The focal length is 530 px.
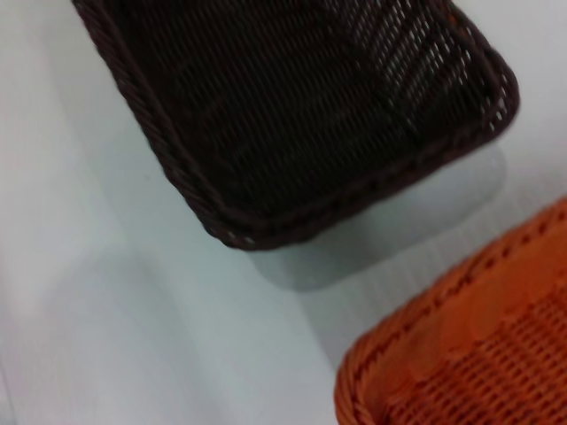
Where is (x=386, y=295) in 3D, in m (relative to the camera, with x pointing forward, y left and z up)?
(0.351, -0.063, -0.053)

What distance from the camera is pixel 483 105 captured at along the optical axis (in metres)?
0.339

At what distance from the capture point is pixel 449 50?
1.163ft

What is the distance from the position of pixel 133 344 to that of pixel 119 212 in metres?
0.090

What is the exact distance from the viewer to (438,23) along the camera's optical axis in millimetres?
356

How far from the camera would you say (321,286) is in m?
0.352

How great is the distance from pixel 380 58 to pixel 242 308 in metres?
0.214

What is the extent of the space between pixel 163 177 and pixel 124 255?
0.061 m

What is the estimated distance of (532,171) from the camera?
39.1 centimetres

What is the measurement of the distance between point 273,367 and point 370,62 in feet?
0.788

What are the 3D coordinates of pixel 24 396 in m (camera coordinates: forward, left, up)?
(0.320, 0.157, -0.108)

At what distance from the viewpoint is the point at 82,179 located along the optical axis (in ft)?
1.232

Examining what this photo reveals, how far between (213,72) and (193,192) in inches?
6.40

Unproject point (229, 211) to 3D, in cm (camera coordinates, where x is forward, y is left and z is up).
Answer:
(27.3, 3.0, 0.1)

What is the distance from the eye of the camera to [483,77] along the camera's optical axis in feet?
1.111

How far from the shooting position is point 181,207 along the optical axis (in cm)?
37.1

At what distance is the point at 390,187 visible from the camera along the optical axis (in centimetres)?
29.0

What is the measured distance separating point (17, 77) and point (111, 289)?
0.615 feet
